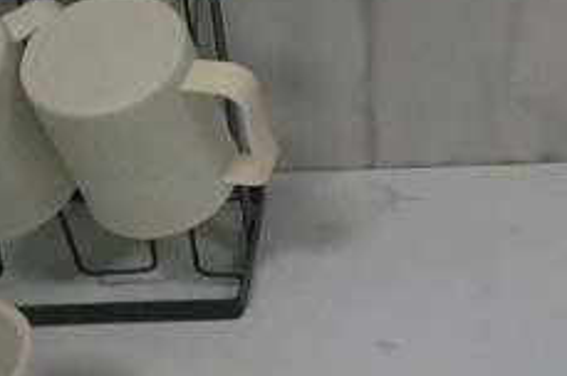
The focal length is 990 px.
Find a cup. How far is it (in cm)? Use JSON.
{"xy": [117, 80], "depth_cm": 42.4}
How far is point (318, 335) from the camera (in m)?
0.509
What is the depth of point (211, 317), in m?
0.521
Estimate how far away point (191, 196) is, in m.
0.474
